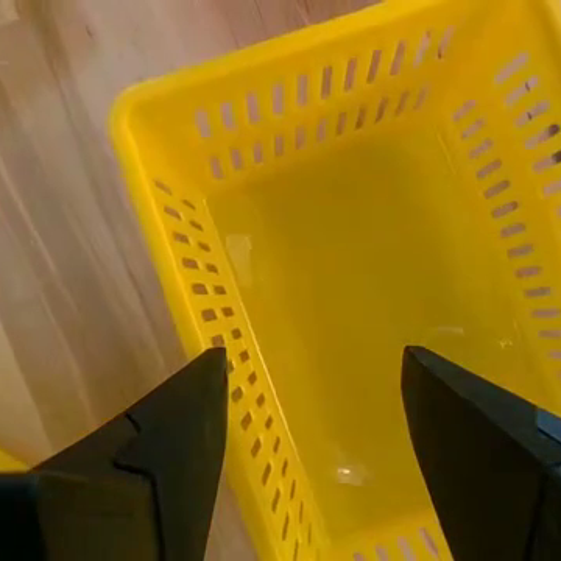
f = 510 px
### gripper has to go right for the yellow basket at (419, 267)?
yep

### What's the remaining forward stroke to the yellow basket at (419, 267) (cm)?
approx. 7.0 centimeters

